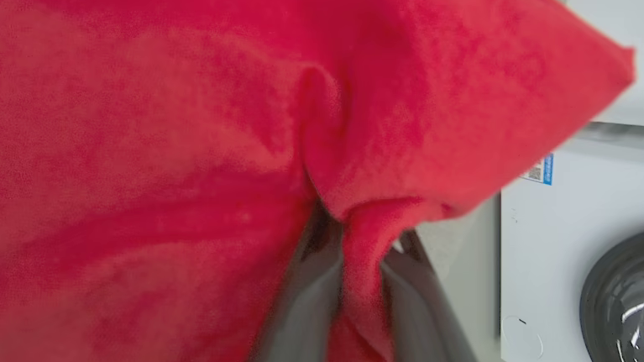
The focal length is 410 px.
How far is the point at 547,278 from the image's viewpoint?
0.732 m

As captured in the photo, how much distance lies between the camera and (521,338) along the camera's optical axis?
2.637ft

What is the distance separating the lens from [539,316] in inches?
30.48

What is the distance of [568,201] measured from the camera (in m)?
0.660

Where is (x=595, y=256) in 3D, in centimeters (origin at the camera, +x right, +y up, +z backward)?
(46.2, -12.8, -65.6)

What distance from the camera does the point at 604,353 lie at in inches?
26.50

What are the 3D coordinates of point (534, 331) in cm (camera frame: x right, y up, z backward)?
(42.4, -30.1, -78.7)

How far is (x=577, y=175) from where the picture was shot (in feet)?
2.091

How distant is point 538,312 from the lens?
77.1 cm

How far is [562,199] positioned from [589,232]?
0.226ft

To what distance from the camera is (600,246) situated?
0.644 meters
